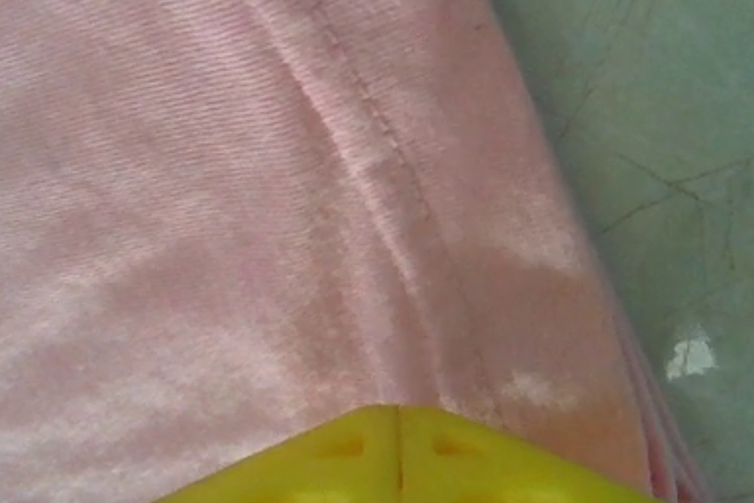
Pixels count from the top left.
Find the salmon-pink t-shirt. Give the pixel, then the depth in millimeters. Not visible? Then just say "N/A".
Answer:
<65, 177>, 104 millimeters
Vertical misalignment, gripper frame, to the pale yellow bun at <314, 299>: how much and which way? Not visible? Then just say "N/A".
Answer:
N/A
